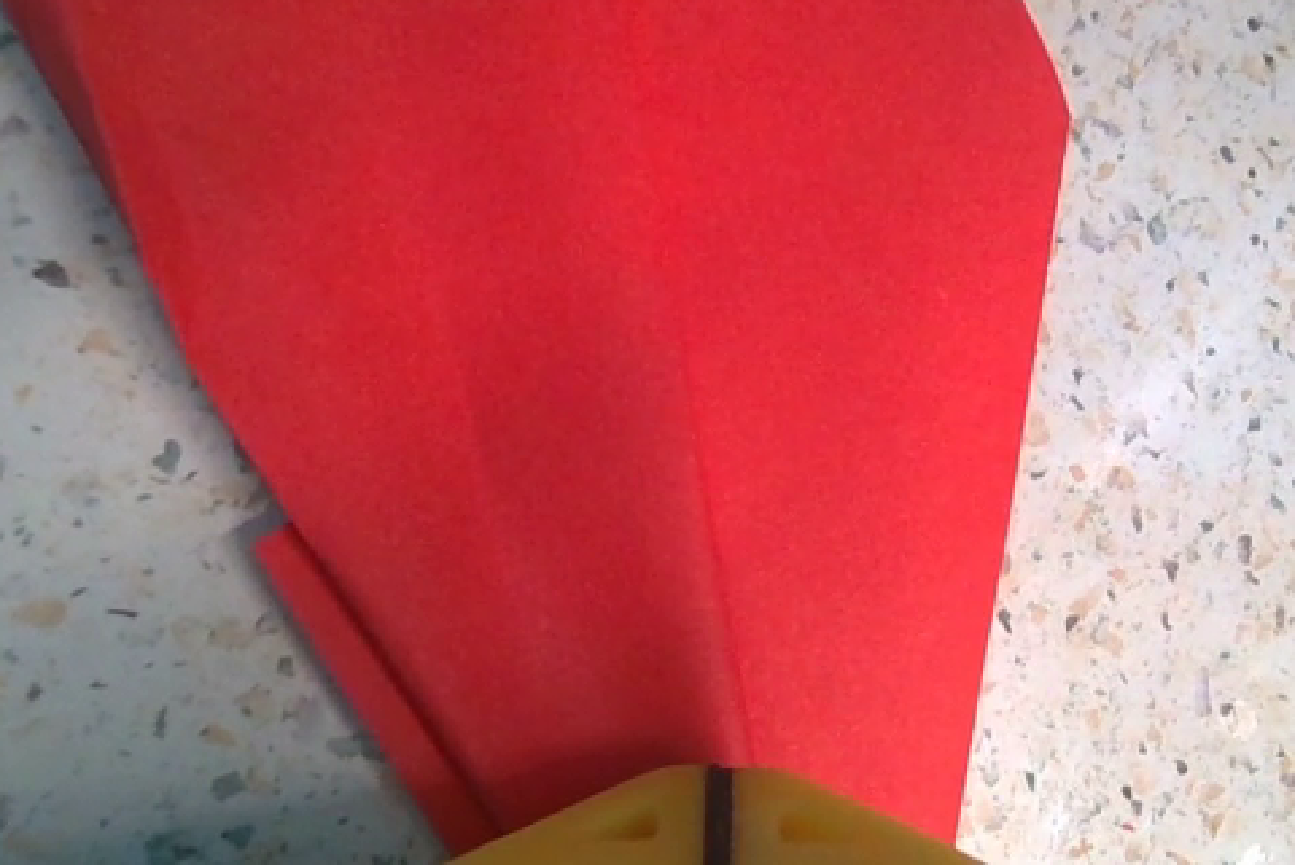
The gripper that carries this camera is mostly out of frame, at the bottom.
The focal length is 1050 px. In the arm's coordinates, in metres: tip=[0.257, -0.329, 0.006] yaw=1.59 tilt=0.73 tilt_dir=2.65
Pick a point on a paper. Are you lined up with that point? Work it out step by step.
Paper: at (623, 292)
Where the gripper would land, going straight down: (700, 826)
Gap right in the image ≈ -0.009 m
Gap up in the image ≈ 0.048 m
Image right, in the arm's axes = (cos(yaw), sin(yaw)) = (cos(1.59), sin(1.59)) = (-0.019, 1.000)
Image up, in the arm's axes = (-sin(yaw), cos(yaw)) = (-1.000, -0.019)
Move = gap right × image right + gap up × image up = -0.009 × (-0.019, 1.000) + 0.048 × (-1.000, -0.019) = (-0.048, -0.010) m
Target = tip + move = (0.257, -0.329) + (-0.048, -0.010) = (0.209, -0.339) m
Length of the move = √((-0.048)² + (-0.010)²) = 0.049 m
Lined up (within 0.02 m)? 0.049 ≥ 0.02, so no
